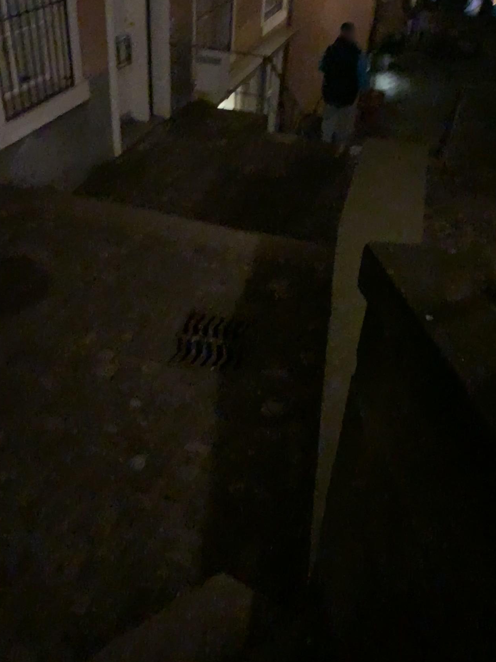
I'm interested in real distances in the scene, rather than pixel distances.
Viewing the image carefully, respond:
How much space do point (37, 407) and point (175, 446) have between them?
2.17ft

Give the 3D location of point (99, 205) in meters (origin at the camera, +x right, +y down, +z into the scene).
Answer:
(-1.06, -0.89, 4.41)

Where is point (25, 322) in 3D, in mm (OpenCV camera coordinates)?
(-1169, -43, 3276)

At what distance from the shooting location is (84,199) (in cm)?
451

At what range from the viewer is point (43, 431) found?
2.68 metres

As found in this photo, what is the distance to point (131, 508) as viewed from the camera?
2.37 metres

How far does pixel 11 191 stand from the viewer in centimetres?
453

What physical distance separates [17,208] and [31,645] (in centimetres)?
315

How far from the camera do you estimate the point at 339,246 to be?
3499 millimetres

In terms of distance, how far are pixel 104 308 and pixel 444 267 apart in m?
2.64

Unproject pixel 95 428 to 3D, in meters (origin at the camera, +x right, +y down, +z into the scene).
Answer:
(-0.66, 0.42, 2.72)

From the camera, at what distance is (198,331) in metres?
3.36

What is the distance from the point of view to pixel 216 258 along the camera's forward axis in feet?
13.0

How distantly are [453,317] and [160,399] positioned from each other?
211cm

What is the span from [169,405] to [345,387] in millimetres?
817

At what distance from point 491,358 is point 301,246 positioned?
339cm

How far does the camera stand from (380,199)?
157 inches

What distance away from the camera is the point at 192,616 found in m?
1.88
